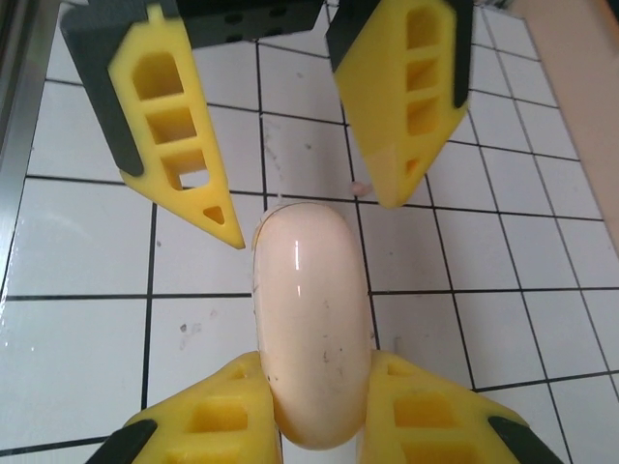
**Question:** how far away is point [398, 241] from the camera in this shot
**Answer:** 409 mm

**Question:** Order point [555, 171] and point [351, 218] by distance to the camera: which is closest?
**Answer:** point [351, 218]

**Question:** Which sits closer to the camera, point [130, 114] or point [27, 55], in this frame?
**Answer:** point [130, 114]

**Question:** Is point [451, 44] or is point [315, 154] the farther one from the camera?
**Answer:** point [315, 154]

